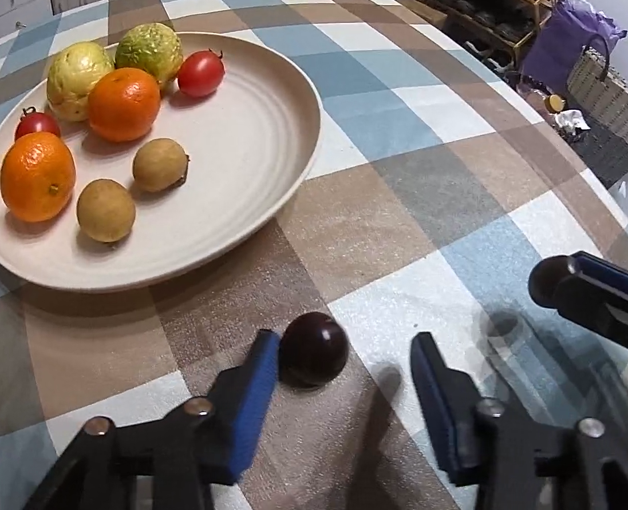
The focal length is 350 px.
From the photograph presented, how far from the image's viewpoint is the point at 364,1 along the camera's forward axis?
36.5cm

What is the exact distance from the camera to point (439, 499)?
0.106 m

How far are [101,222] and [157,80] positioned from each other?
0.338ft

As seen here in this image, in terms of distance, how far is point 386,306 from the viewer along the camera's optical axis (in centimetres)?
14.9

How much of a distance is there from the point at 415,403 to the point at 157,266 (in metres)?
0.118

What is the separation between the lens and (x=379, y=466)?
0.370 feet

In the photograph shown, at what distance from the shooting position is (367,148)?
7.89 inches

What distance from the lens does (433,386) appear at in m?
0.089

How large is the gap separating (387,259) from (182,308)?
0.308 feet

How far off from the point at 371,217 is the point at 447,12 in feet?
5.184

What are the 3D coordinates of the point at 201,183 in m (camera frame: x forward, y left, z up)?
(0.165, 0.056, 0.035)

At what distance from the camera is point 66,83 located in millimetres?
143

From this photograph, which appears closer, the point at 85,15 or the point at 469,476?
the point at 469,476

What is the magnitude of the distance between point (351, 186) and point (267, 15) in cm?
24.2

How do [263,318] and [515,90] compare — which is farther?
[515,90]

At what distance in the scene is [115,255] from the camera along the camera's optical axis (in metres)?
0.137

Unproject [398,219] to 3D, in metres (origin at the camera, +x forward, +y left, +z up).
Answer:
(0.175, -0.043, 0.018)

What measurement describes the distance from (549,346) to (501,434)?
11.6 centimetres

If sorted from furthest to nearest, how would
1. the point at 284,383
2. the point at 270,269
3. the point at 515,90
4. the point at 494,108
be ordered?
the point at 515,90
the point at 494,108
the point at 270,269
the point at 284,383

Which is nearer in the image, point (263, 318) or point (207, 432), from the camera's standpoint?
point (207, 432)

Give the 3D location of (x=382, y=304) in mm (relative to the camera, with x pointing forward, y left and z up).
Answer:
(149, -29, -21)

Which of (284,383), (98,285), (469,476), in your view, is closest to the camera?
(469,476)

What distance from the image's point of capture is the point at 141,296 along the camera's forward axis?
134 millimetres
